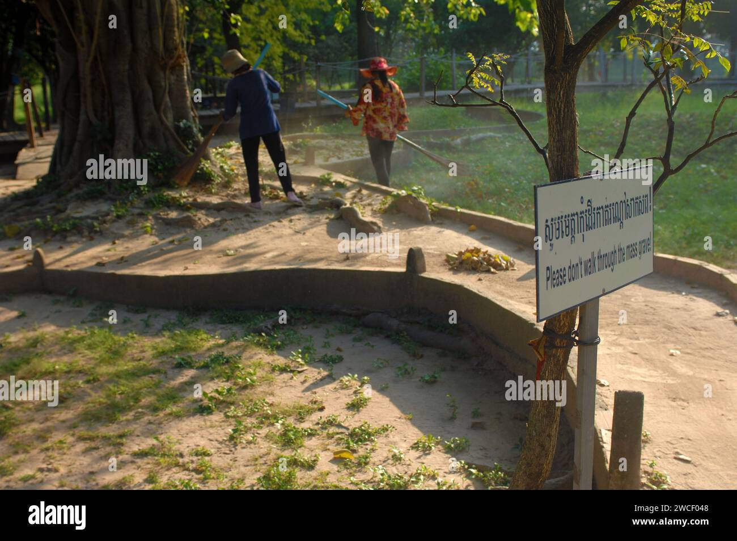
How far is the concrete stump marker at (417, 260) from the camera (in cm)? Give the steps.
Edges: (416, 246), (416, 274)
Physical size parallel to the image plane ≈ 27.3 cm
Size in pixels = 274 - 246 = 28 px
Focal length ≈ 710 px
Depth = focal length × physical size / size in pixels = 710 × 27.3 / 28 = 692.2 cm
